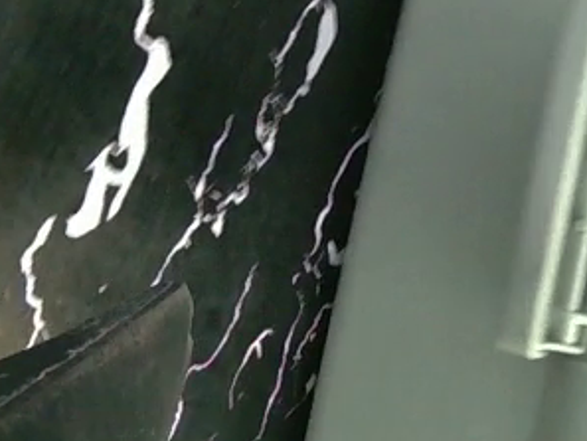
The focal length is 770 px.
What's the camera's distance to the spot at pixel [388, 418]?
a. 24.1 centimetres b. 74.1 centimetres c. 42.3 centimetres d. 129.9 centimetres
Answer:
a. 24.1 centimetres
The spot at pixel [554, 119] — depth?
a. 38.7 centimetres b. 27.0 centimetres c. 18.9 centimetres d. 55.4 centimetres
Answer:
c. 18.9 centimetres
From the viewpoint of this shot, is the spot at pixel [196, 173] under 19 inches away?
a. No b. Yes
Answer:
b. Yes
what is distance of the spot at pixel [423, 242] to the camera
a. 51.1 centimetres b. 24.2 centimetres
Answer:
b. 24.2 centimetres
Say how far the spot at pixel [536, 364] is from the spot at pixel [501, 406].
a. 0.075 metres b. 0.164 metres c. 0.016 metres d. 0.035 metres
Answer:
c. 0.016 metres
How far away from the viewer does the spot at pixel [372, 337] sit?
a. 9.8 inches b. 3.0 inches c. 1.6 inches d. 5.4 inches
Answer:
a. 9.8 inches
